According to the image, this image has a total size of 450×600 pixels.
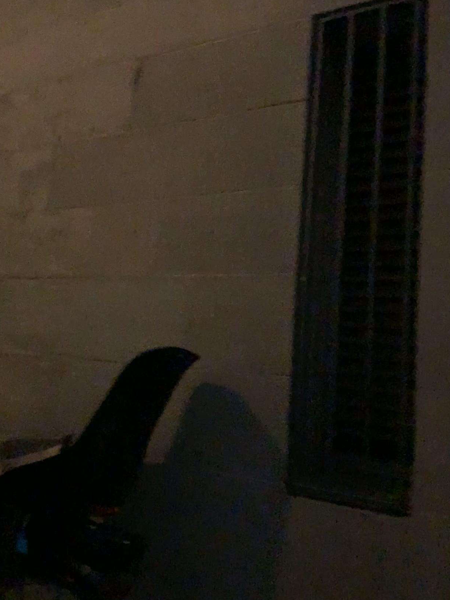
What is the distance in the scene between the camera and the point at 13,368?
2.33 m

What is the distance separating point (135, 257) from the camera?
207 cm

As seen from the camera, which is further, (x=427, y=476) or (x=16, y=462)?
(x=16, y=462)

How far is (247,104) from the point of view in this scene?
190 cm

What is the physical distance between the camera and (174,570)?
182 centimetres

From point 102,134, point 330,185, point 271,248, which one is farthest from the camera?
point 102,134

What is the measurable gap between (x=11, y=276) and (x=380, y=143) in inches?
59.7

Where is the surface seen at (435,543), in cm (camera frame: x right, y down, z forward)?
(51, 58, 144)

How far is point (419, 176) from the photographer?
1.59 m

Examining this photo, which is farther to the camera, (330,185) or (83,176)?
(83,176)

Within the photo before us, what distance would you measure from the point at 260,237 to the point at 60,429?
1.01 m

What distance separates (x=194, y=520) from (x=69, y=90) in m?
1.69

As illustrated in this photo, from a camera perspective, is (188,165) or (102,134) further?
(102,134)

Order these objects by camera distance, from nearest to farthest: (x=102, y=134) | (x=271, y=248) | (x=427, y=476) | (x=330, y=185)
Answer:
(x=427, y=476) → (x=271, y=248) → (x=330, y=185) → (x=102, y=134)

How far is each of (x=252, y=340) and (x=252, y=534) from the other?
55 cm

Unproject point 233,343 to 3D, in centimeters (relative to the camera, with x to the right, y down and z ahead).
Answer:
(2, 13, 182)

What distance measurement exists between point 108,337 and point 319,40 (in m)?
1.21

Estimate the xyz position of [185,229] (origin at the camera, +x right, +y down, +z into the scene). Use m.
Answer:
(-0.13, -0.23, 1.96)

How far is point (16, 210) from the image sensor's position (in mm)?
2450

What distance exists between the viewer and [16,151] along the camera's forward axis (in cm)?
250

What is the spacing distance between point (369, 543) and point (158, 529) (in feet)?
2.21

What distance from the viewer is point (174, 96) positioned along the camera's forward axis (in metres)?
2.06

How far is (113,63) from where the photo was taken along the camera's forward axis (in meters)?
2.26
